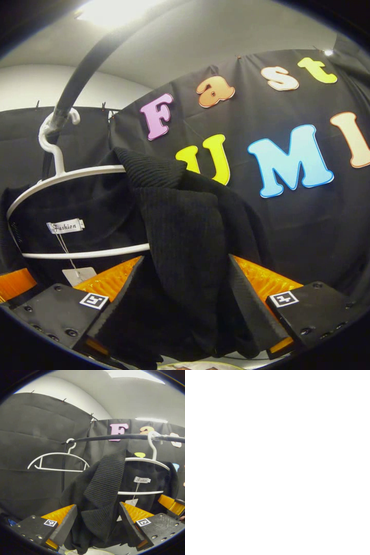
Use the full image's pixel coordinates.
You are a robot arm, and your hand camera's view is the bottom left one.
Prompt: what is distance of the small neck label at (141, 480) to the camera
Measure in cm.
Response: ~19 cm.

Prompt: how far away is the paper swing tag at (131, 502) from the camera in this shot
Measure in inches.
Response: ~7 in.

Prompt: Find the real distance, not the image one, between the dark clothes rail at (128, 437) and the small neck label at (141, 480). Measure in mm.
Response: ~156 mm.

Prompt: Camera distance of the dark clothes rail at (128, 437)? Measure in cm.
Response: ~24 cm.

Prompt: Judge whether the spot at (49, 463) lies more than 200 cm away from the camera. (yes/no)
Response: No.

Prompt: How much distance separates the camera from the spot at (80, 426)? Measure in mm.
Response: ~1258 mm.

